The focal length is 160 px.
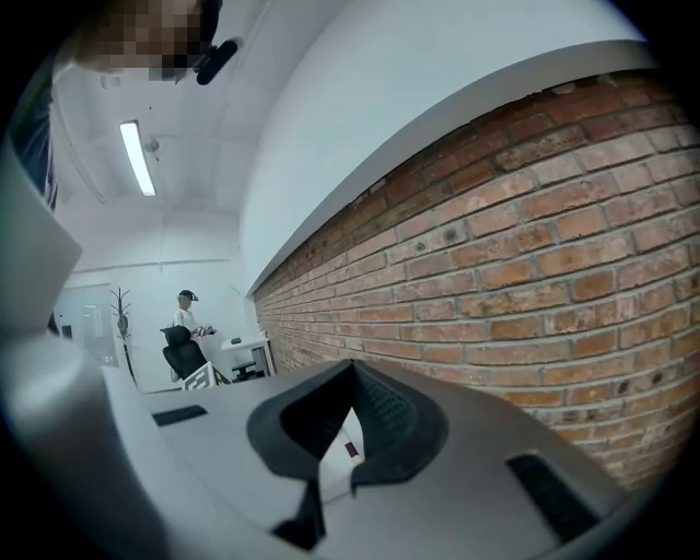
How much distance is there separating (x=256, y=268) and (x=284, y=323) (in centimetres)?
60.8

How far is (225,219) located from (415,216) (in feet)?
11.972

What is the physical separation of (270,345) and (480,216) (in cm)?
240.0

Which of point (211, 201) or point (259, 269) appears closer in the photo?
point (259, 269)

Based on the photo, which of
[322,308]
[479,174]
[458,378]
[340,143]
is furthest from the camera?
[322,308]

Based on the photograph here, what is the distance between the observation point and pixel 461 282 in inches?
13.95

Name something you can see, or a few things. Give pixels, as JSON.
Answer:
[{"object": "person", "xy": [186, 311]}]

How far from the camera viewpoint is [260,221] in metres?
1.257

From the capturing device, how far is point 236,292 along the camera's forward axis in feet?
8.730

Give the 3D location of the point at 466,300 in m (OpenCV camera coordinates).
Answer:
(0.270, 0.047, 0.346)

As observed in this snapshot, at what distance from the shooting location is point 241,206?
2661mm

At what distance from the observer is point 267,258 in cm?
110.4

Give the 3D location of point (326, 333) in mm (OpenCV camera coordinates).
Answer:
(-136, 276, 836)

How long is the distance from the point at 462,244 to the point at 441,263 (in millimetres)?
69

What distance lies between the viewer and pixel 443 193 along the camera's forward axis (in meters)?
0.360

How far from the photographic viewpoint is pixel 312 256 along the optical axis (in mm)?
887

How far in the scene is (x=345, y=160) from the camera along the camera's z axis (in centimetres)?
41.7

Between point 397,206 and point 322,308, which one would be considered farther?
point 322,308
